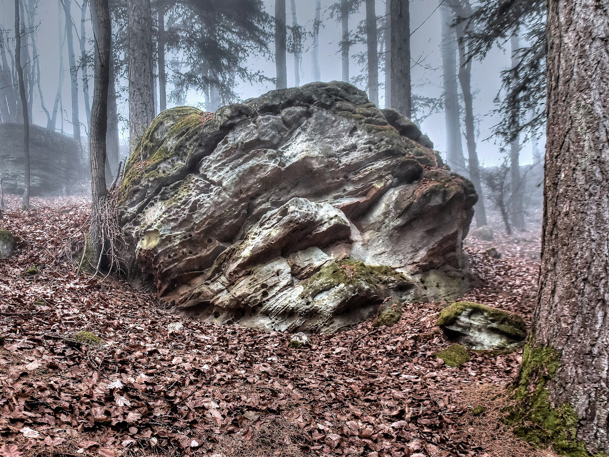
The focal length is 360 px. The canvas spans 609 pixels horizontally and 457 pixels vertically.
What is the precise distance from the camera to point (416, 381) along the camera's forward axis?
15.9 feet

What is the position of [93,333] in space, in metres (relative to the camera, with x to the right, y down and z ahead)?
(-2.95, 1.46, 4.76)

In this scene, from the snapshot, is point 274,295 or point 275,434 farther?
point 274,295

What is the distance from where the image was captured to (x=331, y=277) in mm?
7180

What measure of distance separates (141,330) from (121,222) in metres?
3.98

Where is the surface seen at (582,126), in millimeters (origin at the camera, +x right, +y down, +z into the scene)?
(2521, -932, 3551)

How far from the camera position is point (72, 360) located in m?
3.79

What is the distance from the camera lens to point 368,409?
407cm

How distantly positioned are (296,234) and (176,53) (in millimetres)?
15255

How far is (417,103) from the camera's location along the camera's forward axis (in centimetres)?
2274

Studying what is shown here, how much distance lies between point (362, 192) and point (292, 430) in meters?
6.22

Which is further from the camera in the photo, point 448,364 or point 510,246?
point 510,246

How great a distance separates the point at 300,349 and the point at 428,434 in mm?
2610

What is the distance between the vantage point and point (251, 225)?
8.25 metres

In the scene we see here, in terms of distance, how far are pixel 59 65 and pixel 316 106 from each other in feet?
177

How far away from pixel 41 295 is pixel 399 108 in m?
11.2

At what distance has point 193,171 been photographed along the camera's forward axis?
28.5 ft

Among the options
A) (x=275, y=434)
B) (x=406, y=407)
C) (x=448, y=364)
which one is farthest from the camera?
(x=448, y=364)

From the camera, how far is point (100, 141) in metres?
8.65

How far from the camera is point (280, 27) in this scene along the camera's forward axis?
18989mm

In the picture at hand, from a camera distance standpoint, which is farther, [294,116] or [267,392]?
[294,116]

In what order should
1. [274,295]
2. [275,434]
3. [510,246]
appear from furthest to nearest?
1. [510,246]
2. [274,295]
3. [275,434]

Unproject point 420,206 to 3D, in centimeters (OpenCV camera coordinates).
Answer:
(261, -51, 851)
